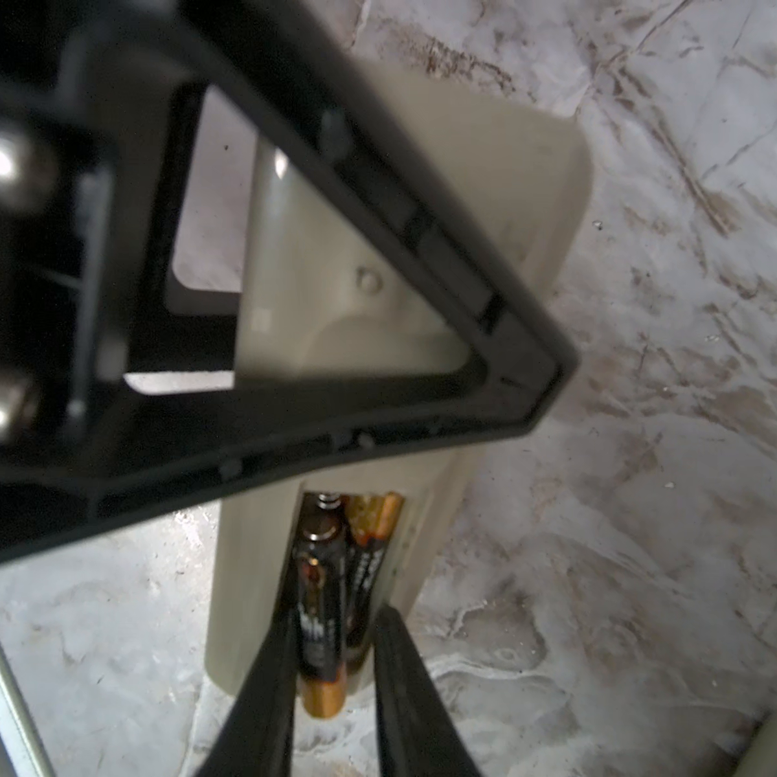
(1) how much left or right till im lined up with the remote control at <525, 201>
Solution: Right: 2.6 cm.
